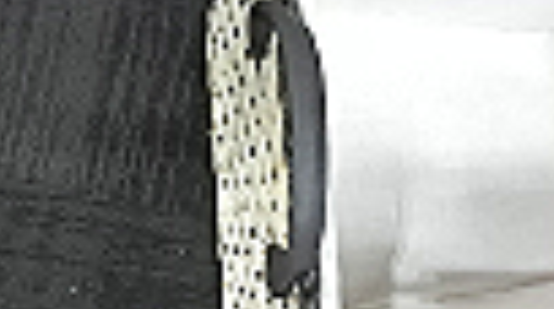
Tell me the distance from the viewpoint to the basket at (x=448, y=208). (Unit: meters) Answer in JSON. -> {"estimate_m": 0.434}
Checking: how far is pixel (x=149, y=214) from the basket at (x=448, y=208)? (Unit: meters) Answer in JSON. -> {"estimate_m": 0.260}
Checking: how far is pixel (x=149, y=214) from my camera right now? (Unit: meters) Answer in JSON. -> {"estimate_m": 0.367}
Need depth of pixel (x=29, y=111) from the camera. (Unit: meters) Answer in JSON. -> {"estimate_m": 0.352}
